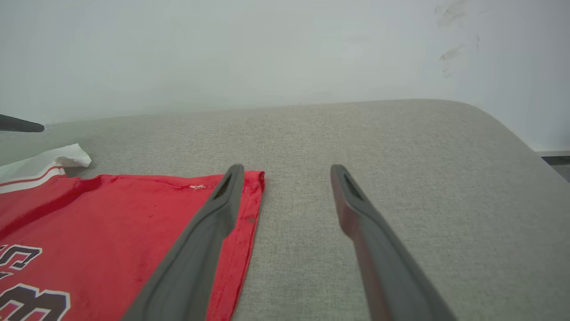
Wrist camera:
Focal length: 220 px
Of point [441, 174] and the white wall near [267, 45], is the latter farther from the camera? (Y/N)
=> Y.
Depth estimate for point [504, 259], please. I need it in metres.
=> 0.171 metres.
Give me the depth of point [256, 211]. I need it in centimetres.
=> 21.6 centimetres.
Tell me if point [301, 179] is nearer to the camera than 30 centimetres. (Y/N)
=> Y.
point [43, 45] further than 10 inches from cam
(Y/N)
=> Y.
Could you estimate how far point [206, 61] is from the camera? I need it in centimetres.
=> 53.8 centimetres.
